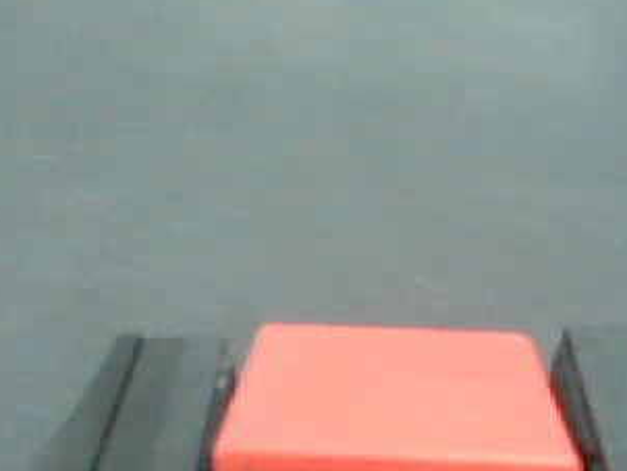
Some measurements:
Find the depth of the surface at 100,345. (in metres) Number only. 0.420
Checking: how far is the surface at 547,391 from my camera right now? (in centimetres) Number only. 9.7
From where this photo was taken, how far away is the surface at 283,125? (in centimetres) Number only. 51.1
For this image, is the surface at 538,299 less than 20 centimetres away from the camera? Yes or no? No.
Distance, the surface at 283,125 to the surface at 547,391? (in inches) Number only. 16.6
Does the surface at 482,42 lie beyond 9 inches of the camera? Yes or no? Yes.
